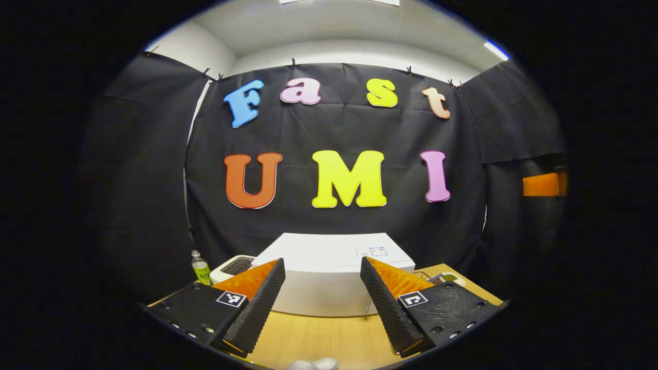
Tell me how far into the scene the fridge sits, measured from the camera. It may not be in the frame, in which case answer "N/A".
N/A
What distance is the green drink bottle from the camera at? It may not be in the frame, in which case answer "N/A".
35.1 cm
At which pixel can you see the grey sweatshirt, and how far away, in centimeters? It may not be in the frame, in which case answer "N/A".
N/A
